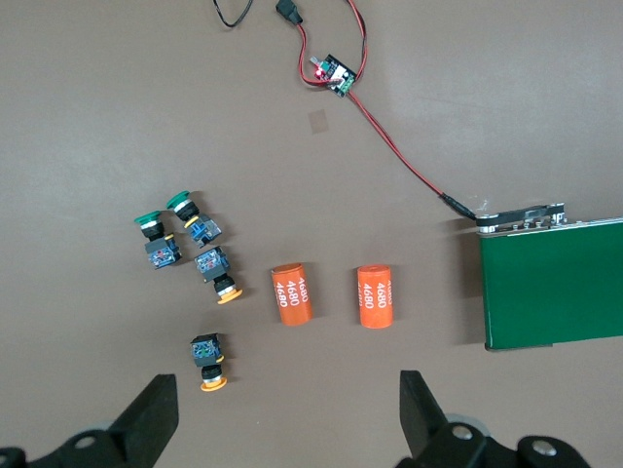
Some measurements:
For the fingers to point straight at the small circuit board at (332,68), how much horizontal and vertical travel is needed?
[a] 0.03 metres right, 0.26 metres down
[b] 0.03 metres left, 0.26 metres up
[c] 0.03 metres right, 0.26 metres up
[d] 0.03 metres left, 0.26 metres down
c
How far must the fingertips go to be at the orange cylinder at (288,278)?
[a] 0.18 metres
[b] 0.35 metres
b
Report the distance the small circuit board at (332,68) lies ahead of the fingertips along the gripper's heading.
[a] 0.17 metres
[b] 0.08 metres
[c] 0.79 metres
[d] 0.36 metres
d
